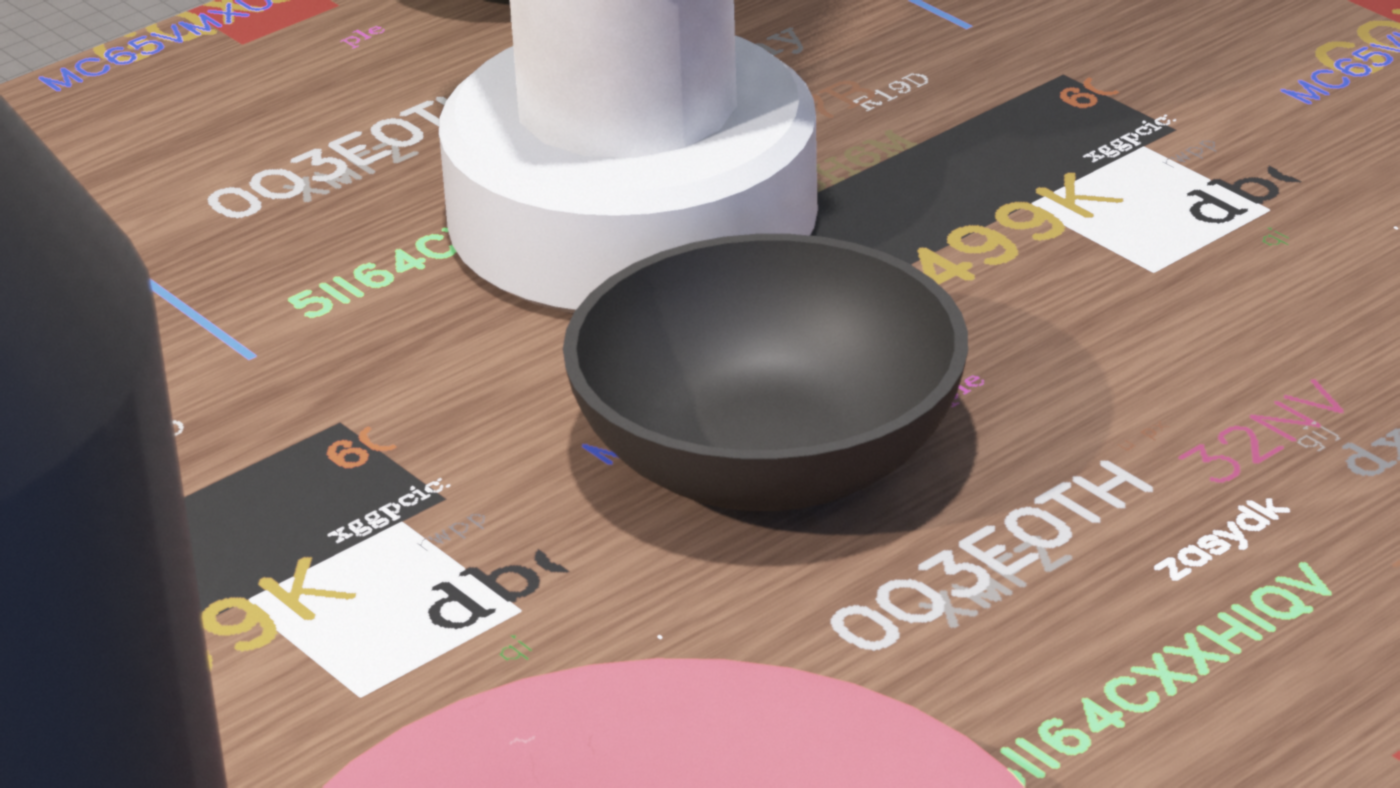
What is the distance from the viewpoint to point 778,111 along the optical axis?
2.638 feet

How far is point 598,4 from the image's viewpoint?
76.6 cm

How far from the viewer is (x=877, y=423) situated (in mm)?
747

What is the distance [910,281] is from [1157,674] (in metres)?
0.118

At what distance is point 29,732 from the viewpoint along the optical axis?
0.362 meters

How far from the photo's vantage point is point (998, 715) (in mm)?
671

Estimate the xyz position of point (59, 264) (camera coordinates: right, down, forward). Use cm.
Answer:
(-6.9, -1.4, 35.8)

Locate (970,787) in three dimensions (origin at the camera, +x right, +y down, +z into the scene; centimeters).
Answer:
(5.1, 7.4, 63.1)

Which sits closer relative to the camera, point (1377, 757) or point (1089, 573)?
point (1377, 757)

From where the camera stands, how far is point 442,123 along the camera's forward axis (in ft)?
2.661

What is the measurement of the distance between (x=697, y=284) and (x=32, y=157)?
40.9cm

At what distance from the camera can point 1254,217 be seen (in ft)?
2.701

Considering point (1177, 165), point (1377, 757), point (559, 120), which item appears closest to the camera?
point (1377, 757)

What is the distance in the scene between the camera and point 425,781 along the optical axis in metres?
0.640

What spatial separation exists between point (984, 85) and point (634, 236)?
0.145 metres

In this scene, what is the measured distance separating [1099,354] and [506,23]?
0.225 m

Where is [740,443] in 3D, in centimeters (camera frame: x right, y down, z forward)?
(0.9, 1.1, 74.4)

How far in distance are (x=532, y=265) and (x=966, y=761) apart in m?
0.205

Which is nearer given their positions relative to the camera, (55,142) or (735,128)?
(735,128)

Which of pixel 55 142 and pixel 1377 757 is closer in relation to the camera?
pixel 1377 757

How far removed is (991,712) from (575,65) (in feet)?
0.643

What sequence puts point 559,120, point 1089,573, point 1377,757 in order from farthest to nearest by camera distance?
point 559,120
point 1089,573
point 1377,757

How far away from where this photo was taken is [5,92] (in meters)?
0.897
